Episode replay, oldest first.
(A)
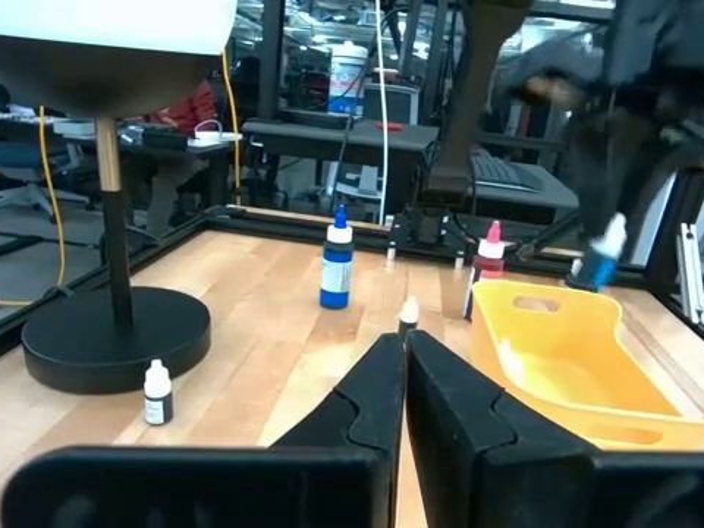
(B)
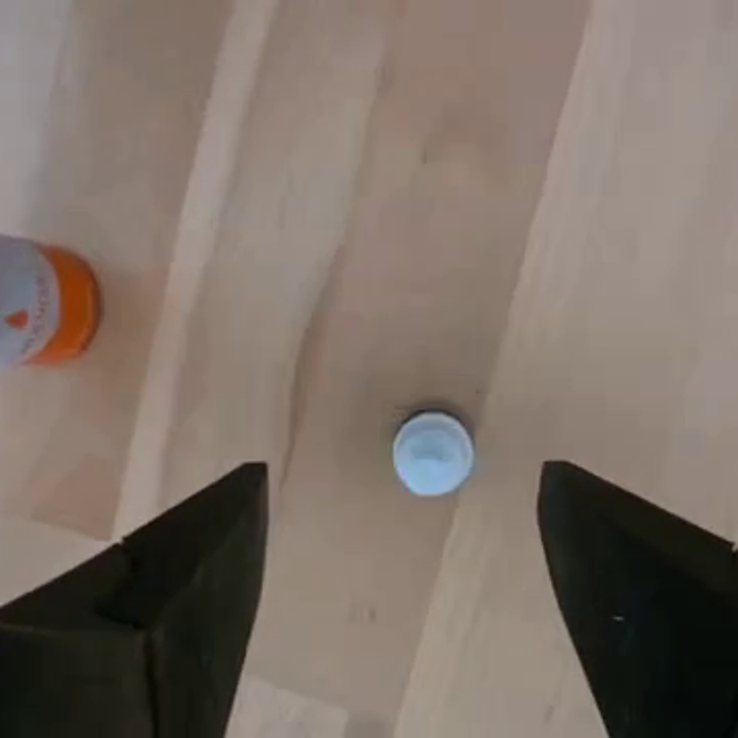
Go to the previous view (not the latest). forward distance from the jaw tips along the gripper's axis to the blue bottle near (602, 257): 0.20 metres
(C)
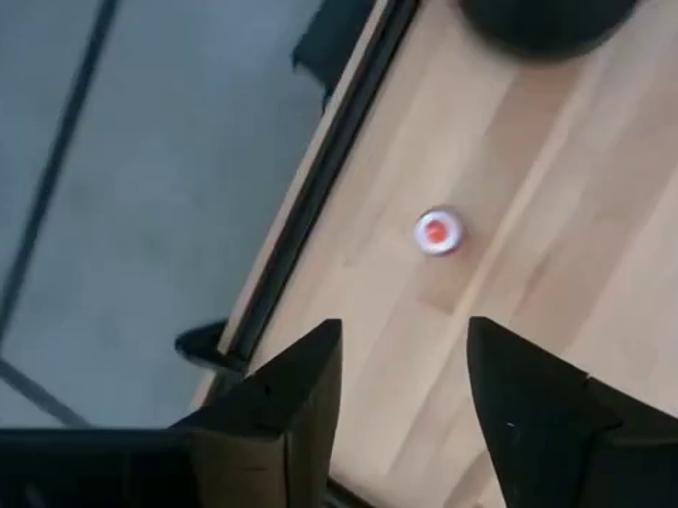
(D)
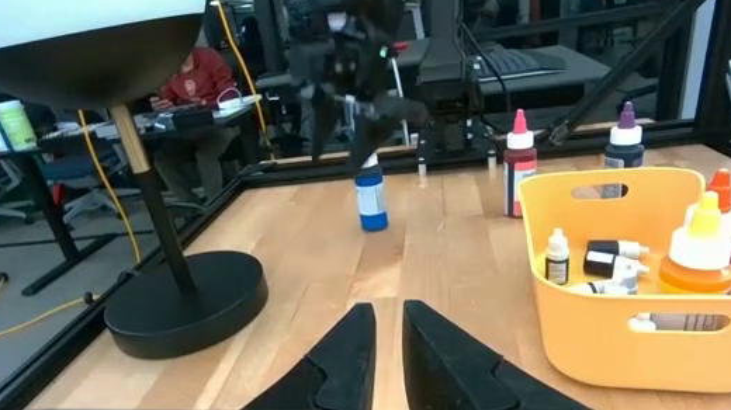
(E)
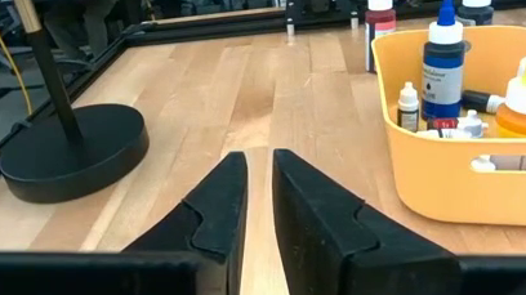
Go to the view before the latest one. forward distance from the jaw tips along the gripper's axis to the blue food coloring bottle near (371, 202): 0.41 metres
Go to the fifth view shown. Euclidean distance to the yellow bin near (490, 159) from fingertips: 0.22 metres
